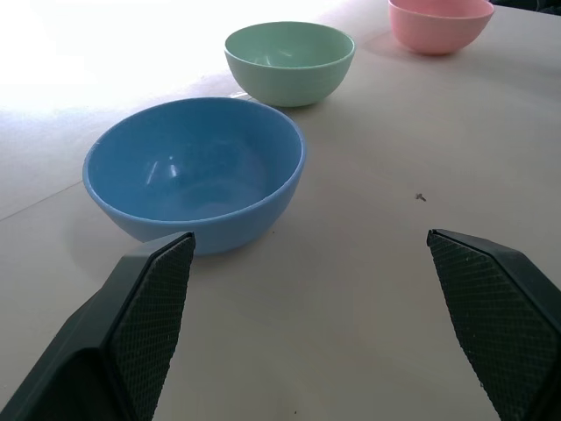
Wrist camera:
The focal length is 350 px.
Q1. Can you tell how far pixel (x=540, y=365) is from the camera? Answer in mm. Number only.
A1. 61

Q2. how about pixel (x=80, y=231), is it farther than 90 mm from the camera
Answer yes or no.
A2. Yes.

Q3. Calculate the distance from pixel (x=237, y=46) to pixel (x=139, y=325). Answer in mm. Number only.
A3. 349

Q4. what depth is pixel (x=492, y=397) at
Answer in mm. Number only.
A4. 74

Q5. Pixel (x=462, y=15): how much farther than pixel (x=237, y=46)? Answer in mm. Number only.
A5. 110

